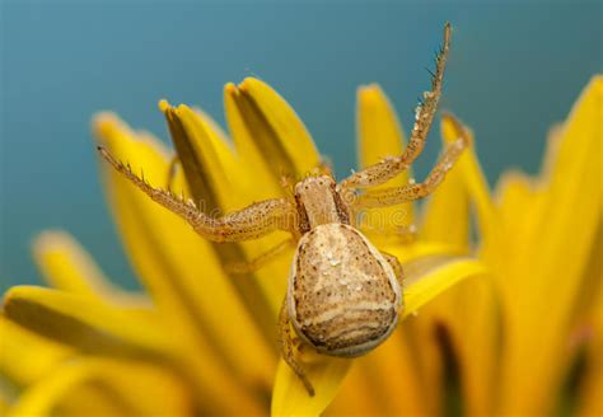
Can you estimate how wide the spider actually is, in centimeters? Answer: It measures about 1.4 centimeters.
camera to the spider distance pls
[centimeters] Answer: That's 6.2 centimeters.
